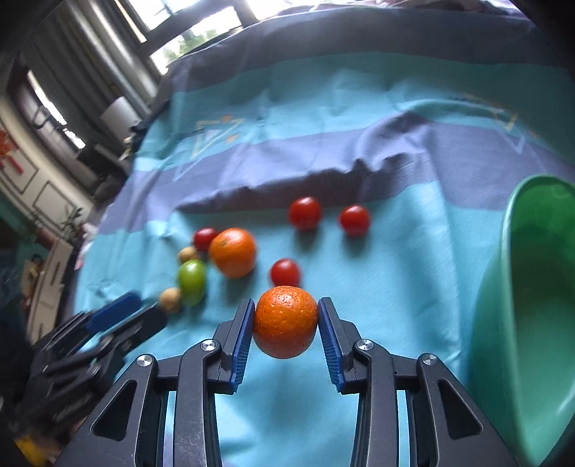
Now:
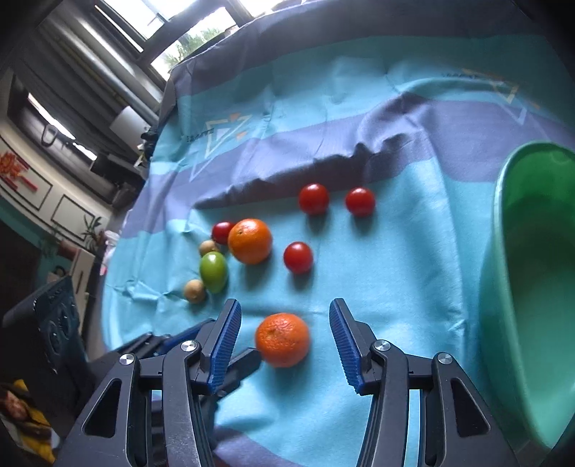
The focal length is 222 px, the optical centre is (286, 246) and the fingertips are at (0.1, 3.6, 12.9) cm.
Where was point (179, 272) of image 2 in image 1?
[156, 279]
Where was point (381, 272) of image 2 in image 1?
[373, 296]
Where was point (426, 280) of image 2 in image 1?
[421, 308]
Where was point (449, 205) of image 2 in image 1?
[449, 232]
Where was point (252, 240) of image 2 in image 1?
[237, 251]
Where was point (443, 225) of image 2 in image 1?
[443, 254]
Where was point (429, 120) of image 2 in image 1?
[430, 142]
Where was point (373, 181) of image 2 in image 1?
[369, 200]
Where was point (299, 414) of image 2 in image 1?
[281, 439]
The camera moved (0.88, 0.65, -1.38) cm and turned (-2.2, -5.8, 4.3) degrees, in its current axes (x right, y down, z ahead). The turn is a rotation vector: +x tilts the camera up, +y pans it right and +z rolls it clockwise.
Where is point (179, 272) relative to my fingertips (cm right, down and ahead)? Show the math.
Match in image 1: (156, 279)
Lens distortion: too large to triangulate
Depth ≈ 25.0 cm
Right of the camera ≈ -13.1 cm
Down from the camera ≈ 3.2 cm
From the fingertips = (right, down, depth) - fingertips = (-13.1, 3.2, 25.0) - (0.1, 3.6, 12.9) = (-13.2, -0.4, 12.1) cm
Between the fingers? no
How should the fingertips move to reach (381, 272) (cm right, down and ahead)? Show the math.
Match in image 1: (373, 296)
Lens distortion: small
Corrected for the turn = (373, 296) rotated by (2.2, 5.8, -4.3) degrees = (403, 281)
Disparity in x = 403 - 381 = 22 px
Pixels from centre = 403 - 286 = 117 px
Depth = (focal length × move right - pixels from centre × move ahead) / disparity = (222 × 0.88 - 117 × (-1.38)) / 22 = (195.36 - (-161.46)) / 22 = 356.82 / 22 = 16.2 cm
Right of the camera ≈ 7.5 cm
Down from the camera ≈ 2.0 cm
From the fingertips = (right, down, depth) - fingertips = (7.5, 2.0, 16.2) - (0.1, 3.6, 12.9) = (7.4, -1.6, 3.3) cm
Between the fingers? no
